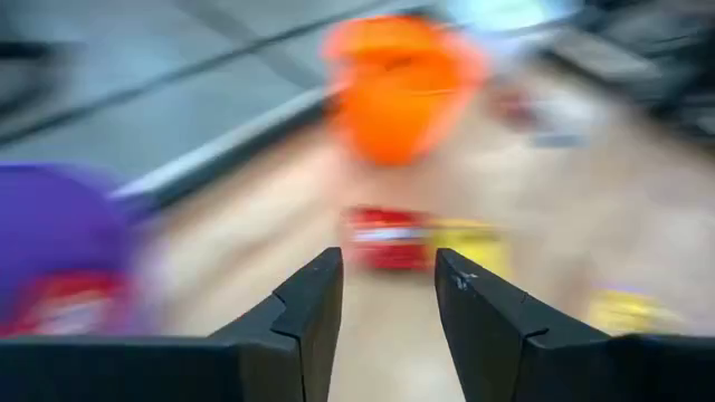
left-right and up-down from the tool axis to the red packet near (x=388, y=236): right by 1.6 centimetres, then down by 9.3 centimetres
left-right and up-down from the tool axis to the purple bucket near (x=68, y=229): left by 20.1 centimetres, then down by 4.0 centimetres
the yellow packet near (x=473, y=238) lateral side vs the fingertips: right
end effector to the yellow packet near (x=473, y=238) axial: 23.6 centimetres
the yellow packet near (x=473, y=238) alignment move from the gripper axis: right by 10.4 centimetres, then down by 10.2 centimetres
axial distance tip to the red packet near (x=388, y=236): 22.1 centimetres
